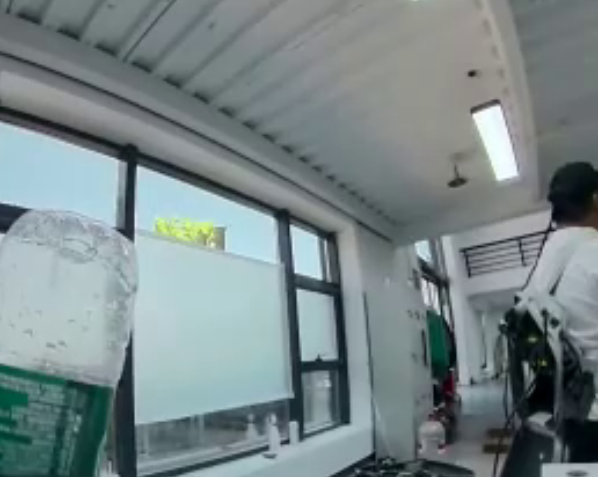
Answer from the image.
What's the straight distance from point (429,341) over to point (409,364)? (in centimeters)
131
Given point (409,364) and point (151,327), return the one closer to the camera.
point (151,327)
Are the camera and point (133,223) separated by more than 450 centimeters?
no
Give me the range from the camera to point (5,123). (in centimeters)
157
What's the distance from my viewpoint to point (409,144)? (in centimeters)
322
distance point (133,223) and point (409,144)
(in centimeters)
244
